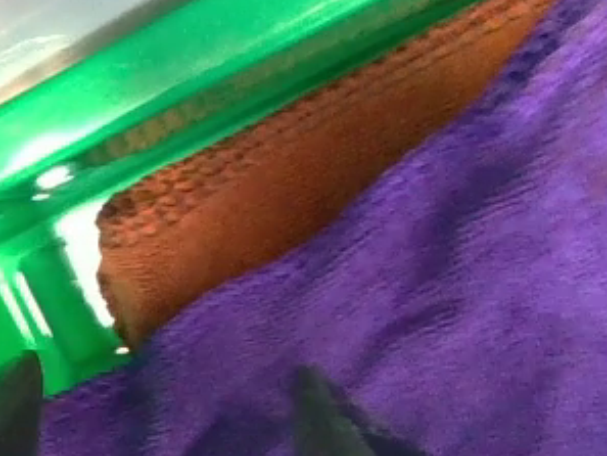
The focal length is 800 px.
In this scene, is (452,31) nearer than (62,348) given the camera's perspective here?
Yes

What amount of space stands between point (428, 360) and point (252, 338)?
0.033 meters

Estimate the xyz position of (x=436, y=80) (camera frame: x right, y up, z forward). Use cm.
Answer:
(2.4, 2.7, 15.5)

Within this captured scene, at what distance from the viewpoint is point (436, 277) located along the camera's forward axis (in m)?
0.153

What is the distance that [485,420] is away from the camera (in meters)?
0.154

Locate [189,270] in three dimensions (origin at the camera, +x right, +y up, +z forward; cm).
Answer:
(-2.3, -0.9, 15.9)

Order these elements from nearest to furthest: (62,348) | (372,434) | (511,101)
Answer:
(372,434)
(511,101)
(62,348)

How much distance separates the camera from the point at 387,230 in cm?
15.4

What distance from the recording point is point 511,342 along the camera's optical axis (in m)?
0.153

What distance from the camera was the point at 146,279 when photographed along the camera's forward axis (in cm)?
16.0

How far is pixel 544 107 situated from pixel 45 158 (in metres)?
0.088

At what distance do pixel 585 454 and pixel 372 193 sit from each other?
6.3 centimetres

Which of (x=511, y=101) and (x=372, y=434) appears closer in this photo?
(x=372, y=434)

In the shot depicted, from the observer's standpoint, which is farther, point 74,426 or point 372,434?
point 74,426

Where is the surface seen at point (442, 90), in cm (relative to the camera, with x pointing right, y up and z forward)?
(2.5, 2.5, 15.6)

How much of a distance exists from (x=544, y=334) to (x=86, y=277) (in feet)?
0.313

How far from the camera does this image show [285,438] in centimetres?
15.6

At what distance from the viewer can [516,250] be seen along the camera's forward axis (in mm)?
151

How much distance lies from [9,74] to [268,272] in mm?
67

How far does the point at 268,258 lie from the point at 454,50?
2.05 inches

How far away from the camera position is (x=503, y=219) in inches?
5.93

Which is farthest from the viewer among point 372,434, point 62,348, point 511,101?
point 62,348

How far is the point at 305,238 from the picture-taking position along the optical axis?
0.525 ft
